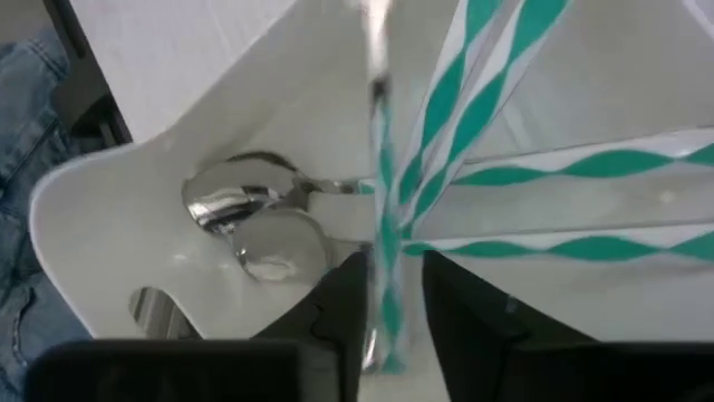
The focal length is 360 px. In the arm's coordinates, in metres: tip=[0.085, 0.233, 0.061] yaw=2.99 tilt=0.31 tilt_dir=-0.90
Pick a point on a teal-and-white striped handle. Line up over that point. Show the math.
Teal-and-white striped handle: pixel (384, 241)
Spot straight below the gripper: (406, 236)
Offset right in the image ≈ -0.007 m
Offset up in the image ≈ -0.001 m
Image right, in the arm's axes = (cos(yaw), sin(yaw)) = (cos(2.99), sin(2.99)) = (-0.989, 0.151)
Image up, in the arm's axes = (-sin(yaw), cos(yaw)) = (-0.151, -0.989)
Move = offset right · image right + offset up · image up = -0.007 · (-0.989, 0.151) + (-0.001) · (-0.151, -0.989) = (0.007, 0.000) m
Goal = tip + move = (0.085, 0.233) + (0.007, 0.000) = (0.092, 0.233) m
Length of the move = √(0.007² + 0.000²) = 0.007 m
Lined up already (within 0.02 m)? 0.007 < 0.02, so yes
